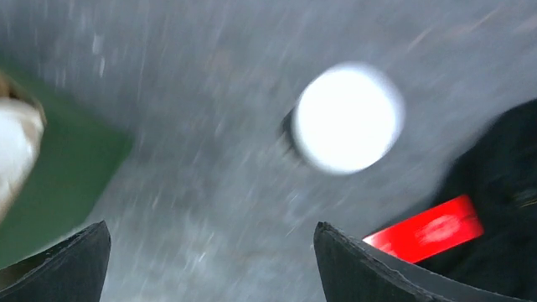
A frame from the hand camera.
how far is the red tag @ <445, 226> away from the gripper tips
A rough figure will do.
The gap is 36cm.
